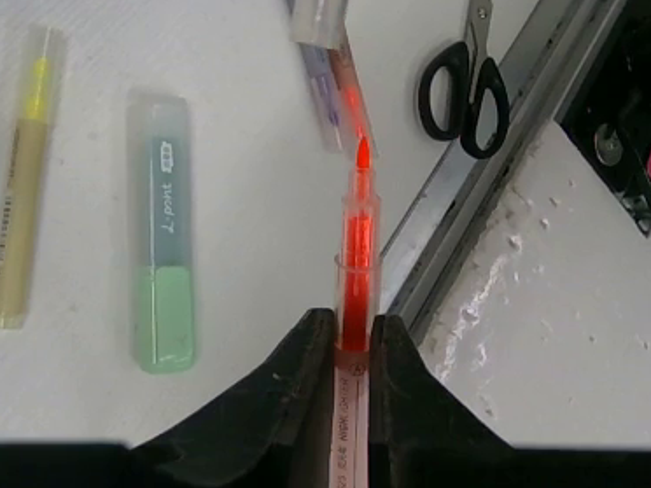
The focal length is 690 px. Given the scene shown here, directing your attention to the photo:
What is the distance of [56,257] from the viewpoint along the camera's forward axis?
281mm

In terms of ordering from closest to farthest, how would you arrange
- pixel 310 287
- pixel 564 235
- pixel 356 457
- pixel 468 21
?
pixel 356 457 → pixel 310 287 → pixel 468 21 → pixel 564 235

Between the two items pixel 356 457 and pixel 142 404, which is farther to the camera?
pixel 142 404

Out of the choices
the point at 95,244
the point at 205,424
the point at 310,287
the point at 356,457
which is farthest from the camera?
the point at 310,287

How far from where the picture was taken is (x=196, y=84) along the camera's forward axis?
0.313m

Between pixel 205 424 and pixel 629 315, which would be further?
pixel 629 315

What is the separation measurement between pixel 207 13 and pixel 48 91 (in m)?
0.083

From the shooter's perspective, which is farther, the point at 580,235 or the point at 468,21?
the point at 580,235

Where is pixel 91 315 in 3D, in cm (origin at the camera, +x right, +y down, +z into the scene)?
(-9.5, 2.9, 28.6)

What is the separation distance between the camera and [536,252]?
418 mm

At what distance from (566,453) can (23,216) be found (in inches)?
10.51

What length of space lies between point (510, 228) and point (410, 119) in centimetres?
9.4

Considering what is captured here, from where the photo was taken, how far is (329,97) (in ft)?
1.132

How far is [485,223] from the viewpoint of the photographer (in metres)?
0.398

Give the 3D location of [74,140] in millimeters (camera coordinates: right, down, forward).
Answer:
(-102, -42, 286)

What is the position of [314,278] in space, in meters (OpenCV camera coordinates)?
(-0.005, 0.017, 0.339)

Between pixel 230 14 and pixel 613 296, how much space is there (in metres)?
0.308

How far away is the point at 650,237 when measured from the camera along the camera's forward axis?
1.566 feet

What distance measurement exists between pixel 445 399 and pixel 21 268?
218mm

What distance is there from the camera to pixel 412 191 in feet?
1.221

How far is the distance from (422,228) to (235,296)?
11.5 cm

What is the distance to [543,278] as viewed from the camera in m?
0.419

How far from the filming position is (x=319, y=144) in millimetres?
345
